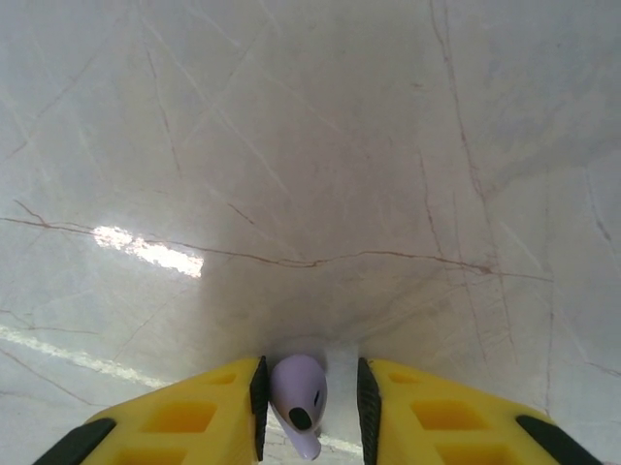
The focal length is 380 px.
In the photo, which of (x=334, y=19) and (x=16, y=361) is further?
(x=16, y=361)

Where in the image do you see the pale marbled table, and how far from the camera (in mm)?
[310,145], 73 mm

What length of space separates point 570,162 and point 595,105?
10mm

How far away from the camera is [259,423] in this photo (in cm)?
8.2

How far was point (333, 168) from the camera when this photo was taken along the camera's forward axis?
0.075 m

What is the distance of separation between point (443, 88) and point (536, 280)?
0.147 feet

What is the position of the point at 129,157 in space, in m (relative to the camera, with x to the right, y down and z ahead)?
(-0.036, -0.015, 0.076)

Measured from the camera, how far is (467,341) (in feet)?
0.283

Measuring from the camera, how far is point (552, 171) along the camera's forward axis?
72mm

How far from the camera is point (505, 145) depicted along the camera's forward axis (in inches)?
2.79

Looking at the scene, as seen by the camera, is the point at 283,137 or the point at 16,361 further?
the point at 16,361

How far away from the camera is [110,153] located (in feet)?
0.251

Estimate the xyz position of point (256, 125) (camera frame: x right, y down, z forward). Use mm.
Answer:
(-9, -21, 73)

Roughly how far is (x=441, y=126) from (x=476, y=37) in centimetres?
1.6

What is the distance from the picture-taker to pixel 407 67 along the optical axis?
0.221ft

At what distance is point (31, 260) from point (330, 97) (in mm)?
76

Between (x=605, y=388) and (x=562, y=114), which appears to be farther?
(x=605, y=388)

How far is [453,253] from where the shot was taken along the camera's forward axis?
0.079 metres
